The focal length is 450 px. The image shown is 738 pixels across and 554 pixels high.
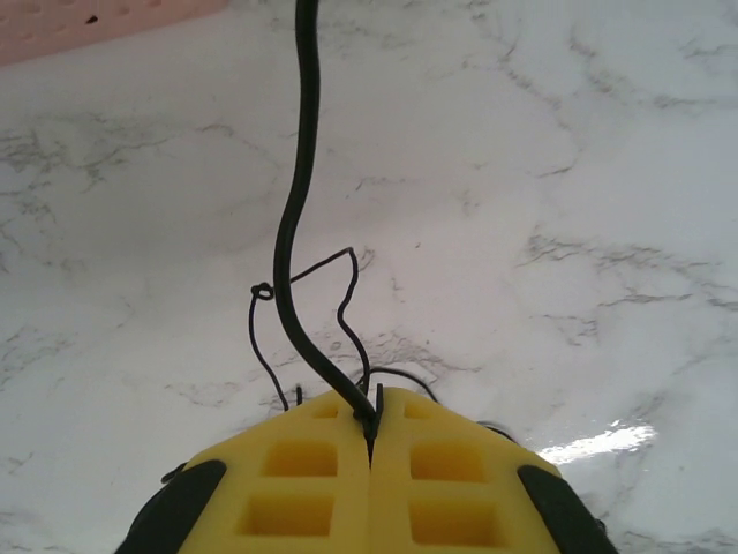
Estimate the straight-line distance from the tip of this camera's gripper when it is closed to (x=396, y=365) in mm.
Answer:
128

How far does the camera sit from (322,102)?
0.221 meters

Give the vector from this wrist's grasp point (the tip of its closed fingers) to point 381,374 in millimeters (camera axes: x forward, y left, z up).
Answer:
(127, -6, -19)

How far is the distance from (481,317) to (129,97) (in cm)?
20.5

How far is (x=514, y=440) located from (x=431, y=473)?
0.169 meters

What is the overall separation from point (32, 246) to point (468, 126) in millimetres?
223

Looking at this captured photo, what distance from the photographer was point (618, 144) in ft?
0.732

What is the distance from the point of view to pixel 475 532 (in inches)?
2.44

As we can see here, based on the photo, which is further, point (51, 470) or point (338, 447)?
point (51, 470)

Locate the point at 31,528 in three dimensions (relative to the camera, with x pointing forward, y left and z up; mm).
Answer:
(220, 165, -124)

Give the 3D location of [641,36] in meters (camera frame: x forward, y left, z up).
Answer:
(0.223, -0.138, 0.120)

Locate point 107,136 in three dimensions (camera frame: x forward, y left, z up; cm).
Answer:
(22.0, 12.8, 6.9)

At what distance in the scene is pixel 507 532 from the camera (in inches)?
2.11

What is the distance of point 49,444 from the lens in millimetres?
220

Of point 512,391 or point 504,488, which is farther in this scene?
point 512,391

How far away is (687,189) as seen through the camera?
224mm

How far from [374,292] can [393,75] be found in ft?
0.353

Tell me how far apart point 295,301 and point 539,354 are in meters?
0.123

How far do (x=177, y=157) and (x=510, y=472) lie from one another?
8.35 inches

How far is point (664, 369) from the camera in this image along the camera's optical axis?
224mm

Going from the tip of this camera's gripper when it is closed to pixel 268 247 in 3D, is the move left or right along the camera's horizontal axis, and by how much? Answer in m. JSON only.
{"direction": "left", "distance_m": 0.050}

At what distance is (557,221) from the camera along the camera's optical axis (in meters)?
0.223

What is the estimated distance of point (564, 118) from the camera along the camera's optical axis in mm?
223

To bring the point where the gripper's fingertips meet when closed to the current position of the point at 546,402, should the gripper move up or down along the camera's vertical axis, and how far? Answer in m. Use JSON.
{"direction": "down", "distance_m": 0.033}

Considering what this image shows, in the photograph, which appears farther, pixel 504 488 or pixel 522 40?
pixel 522 40
